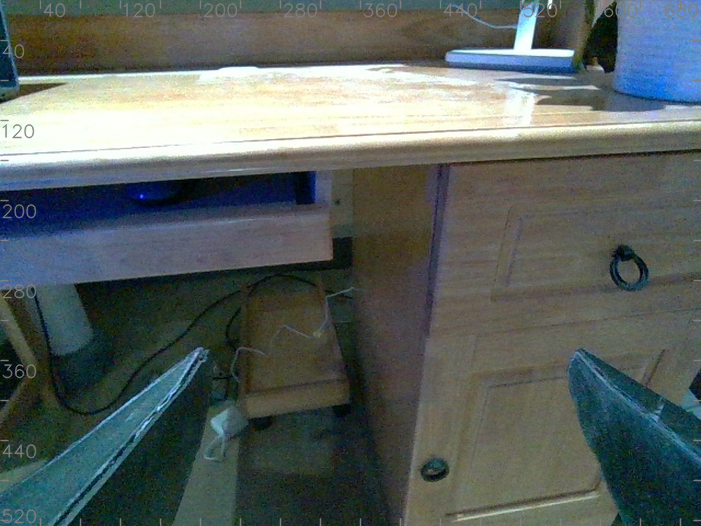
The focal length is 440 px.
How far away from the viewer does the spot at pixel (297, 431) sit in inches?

39.3 in

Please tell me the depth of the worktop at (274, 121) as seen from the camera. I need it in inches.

14.8 in

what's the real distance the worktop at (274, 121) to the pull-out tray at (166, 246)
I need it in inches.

5.5 in

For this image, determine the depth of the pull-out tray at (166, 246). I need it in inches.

13.5 in

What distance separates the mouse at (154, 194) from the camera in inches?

13.5 in

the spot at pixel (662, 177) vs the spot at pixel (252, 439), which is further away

the spot at pixel (252, 439)

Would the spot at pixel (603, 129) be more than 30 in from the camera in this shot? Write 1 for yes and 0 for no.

0

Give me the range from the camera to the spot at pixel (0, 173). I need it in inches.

11.7 in

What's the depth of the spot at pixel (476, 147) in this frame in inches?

13.3 in

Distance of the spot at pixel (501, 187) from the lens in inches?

14.5 in

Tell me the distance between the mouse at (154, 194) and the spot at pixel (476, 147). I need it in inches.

10.1 in

